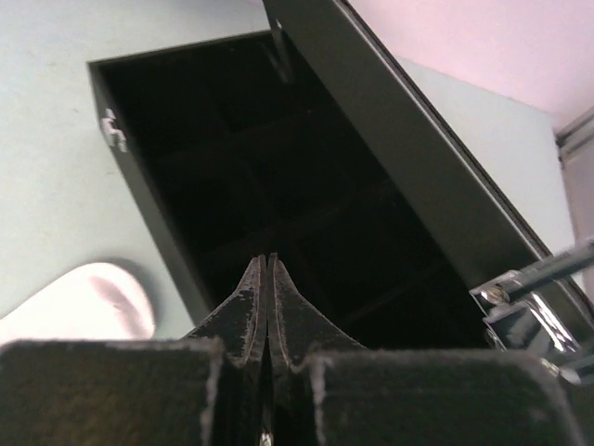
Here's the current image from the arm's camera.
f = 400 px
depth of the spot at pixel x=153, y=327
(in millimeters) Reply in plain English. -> The camera is separated from the spot at pixel x=153, y=327 by 283 mm.
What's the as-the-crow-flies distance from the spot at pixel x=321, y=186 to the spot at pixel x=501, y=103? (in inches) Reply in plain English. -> The spot at pixel x=321, y=186 and the spot at pixel x=501, y=103 sit about 14.2 in from each other.
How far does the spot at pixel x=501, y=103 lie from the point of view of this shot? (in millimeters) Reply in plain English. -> The distance from the camera to the spot at pixel x=501, y=103 is 556 mm.
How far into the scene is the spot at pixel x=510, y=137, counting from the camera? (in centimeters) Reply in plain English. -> The spot at pixel x=510, y=137 appears at a camera distance of 52.9 cm.
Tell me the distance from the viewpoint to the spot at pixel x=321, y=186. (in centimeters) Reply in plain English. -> The spot at pixel x=321, y=186 sits 33.8 cm from the camera.
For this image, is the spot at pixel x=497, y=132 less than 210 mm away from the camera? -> no
